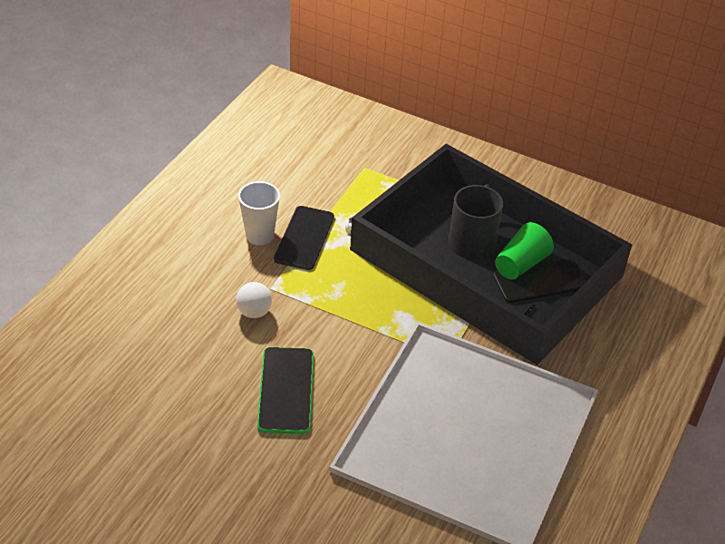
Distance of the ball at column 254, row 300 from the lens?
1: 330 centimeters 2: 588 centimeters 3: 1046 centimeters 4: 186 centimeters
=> 4
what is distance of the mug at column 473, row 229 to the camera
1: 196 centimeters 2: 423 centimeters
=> 1
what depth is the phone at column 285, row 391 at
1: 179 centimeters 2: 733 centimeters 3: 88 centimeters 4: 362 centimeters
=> 1
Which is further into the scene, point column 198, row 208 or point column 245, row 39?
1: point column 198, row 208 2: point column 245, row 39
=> 2
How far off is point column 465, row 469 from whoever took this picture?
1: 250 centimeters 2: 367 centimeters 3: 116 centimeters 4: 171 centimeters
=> 4
